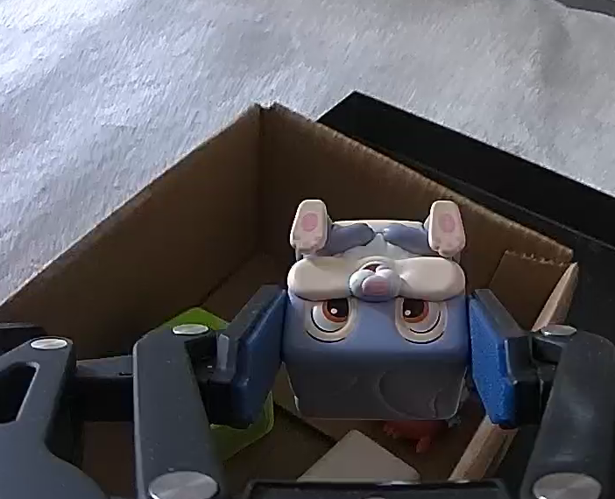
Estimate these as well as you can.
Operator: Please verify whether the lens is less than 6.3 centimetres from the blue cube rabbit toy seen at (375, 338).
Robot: Nope.
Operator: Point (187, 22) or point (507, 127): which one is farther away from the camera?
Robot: That would be point (187, 22).
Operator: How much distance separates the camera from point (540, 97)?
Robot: Depth: 44.3 centimetres.
